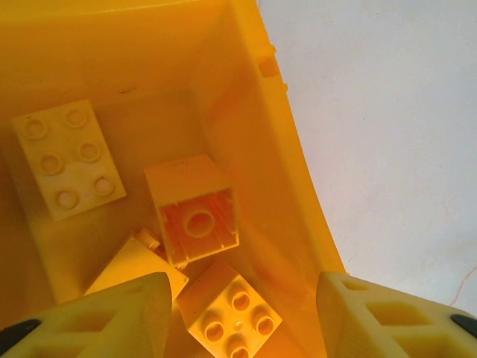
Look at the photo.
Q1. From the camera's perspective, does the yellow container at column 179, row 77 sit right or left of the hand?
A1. left

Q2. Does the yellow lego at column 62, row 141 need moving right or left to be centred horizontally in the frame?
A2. right

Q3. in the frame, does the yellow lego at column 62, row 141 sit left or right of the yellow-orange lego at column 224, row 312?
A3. left

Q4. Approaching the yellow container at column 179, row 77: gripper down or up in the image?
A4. up

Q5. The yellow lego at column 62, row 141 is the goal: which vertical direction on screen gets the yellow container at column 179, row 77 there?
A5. down

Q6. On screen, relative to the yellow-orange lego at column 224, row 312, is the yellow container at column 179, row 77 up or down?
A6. up

